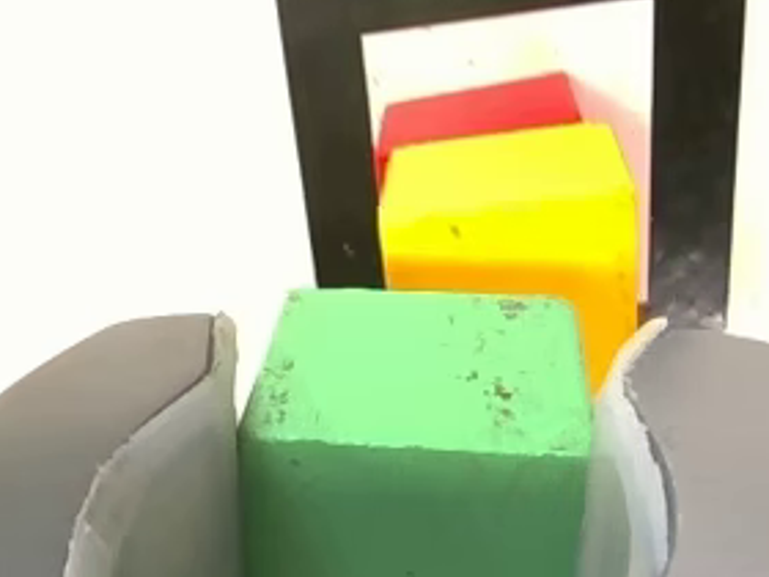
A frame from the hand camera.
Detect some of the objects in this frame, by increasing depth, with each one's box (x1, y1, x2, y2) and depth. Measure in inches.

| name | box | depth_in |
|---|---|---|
| yellow cube | [379, 124, 640, 390] | 6.6 |
| red cube | [374, 71, 582, 187] | 8.9 |

